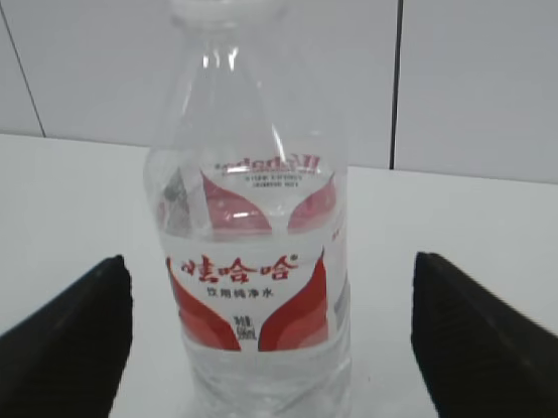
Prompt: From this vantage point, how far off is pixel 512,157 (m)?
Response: 0.412 m

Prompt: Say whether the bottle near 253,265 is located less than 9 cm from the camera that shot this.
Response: no

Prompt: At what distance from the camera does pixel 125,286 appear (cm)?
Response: 11.7 cm

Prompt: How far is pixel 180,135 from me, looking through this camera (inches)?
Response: 19.6 in

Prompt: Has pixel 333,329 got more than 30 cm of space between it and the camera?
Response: no

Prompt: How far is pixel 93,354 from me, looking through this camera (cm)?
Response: 9.9 cm

